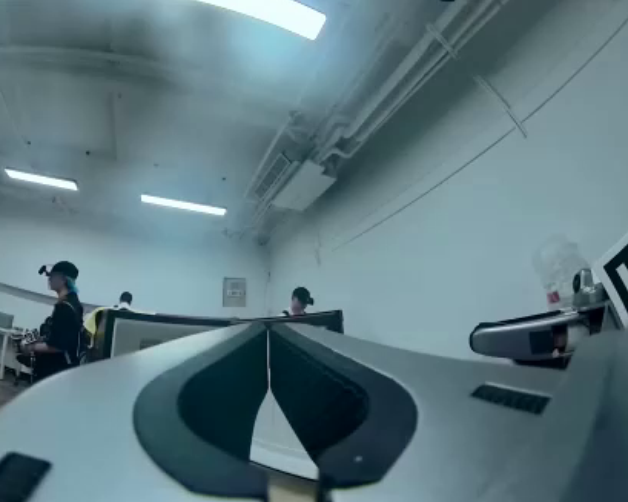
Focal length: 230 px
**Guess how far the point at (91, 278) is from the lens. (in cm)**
~296 cm

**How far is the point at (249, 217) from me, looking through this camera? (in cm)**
~437 cm

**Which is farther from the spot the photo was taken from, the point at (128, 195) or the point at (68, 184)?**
The point at (128, 195)

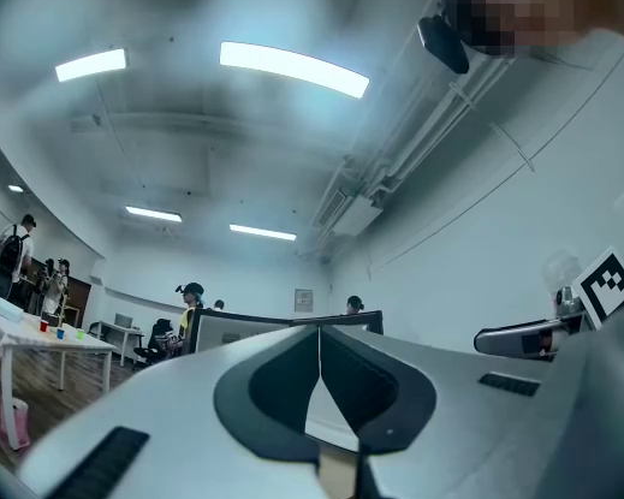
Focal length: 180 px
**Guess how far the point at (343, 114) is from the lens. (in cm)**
~195 cm

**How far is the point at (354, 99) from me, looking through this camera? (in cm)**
~174 cm

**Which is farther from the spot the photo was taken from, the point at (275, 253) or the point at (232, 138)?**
The point at (275, 253)

